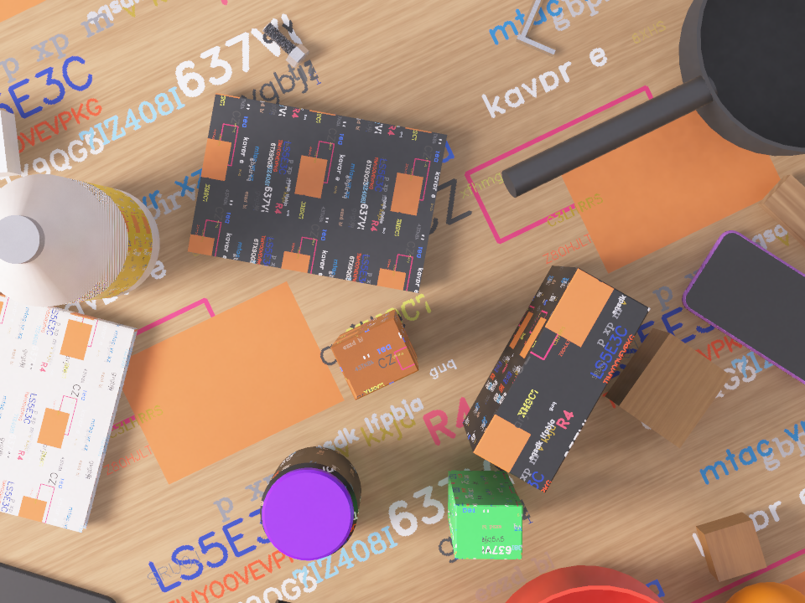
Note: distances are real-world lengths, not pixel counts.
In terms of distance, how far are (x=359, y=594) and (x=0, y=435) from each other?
1.024 feet

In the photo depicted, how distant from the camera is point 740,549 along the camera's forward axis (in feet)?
4.292

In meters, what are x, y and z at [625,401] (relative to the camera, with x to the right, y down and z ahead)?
(0.167, 0.075, 1.257)

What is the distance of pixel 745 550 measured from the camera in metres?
1.308

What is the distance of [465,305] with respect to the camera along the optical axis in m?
1.342

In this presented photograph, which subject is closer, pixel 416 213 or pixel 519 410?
pixel 519 410

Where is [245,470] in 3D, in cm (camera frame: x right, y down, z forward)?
(-12.6, 13.5, 134.5)

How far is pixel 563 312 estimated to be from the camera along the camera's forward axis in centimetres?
113.9

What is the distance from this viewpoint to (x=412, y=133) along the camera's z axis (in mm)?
1315

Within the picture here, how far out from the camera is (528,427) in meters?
1.141

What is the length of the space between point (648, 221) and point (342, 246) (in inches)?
9.67

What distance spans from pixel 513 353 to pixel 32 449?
0.390 metres

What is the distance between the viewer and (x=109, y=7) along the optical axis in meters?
1.335

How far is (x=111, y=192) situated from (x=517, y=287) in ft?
1.090

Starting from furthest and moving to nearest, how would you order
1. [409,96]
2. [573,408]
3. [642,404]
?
1. [409,96]
2. [642,404]
3. [573,408]

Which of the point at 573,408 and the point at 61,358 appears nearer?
the point at 573,408

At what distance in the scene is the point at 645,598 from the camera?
4.111ft

